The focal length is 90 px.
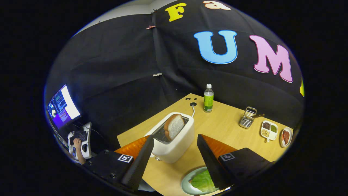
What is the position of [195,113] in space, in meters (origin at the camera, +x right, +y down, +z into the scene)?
(0.132, 0.095, 0.593)

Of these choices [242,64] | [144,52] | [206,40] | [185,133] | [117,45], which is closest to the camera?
[185,133]

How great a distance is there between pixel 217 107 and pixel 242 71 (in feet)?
1.18

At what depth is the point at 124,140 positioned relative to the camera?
1.421ft

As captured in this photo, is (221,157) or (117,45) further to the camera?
(117,45)

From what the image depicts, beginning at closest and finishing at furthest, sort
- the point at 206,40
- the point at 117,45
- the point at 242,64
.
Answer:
the point at 242,64
the point at 206,40
the point at 117,45

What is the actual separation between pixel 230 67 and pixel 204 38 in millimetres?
323

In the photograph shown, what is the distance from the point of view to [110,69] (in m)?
0.61

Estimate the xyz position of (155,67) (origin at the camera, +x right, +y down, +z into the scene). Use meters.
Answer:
(-0.245, -0.455, 0.960)

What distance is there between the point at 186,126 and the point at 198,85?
1.972ft

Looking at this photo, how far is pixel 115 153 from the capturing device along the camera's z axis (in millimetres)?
64

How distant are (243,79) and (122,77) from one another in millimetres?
1022

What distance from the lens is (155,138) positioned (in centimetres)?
26.7

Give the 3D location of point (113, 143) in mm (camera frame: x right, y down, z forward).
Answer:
(-756, 589, 761)

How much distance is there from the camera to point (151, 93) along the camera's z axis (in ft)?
3.29

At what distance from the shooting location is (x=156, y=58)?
0.92 m

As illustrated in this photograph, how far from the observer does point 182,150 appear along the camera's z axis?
29.7cm

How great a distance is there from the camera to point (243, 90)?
0.51 meters

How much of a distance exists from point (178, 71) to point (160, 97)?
1.412 feet

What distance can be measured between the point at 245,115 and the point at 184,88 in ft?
2.32

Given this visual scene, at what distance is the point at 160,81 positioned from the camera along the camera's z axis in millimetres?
1059

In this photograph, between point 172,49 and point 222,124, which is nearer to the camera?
point 222,124

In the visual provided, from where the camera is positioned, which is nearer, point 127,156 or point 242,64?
point 127,156
